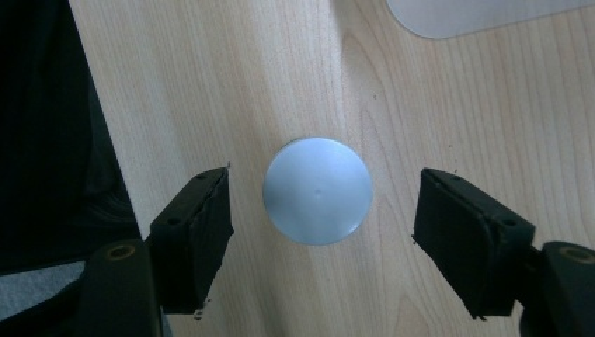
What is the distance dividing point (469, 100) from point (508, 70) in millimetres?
26

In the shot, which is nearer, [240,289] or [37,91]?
[240,289]

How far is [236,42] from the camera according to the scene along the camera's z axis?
15.6cm

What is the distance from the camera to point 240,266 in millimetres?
168

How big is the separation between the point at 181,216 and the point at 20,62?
0.734 feet

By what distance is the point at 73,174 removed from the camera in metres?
0.242

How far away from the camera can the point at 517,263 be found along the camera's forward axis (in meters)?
0.067

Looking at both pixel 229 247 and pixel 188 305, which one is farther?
pixel 229 247

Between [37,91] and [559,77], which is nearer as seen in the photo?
[559,77]

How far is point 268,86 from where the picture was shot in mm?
158

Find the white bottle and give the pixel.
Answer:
[319, 190]

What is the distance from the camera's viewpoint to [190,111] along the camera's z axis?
15.9 cm

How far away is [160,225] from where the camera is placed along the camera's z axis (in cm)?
6.7

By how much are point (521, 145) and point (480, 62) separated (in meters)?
0.051

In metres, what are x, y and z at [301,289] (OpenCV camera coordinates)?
(0.002, 0.068, 0.171)

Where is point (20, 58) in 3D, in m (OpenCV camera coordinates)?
(-0.185, -0.074, 0.203)

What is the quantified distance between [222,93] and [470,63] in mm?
132

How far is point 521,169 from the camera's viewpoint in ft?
0.548
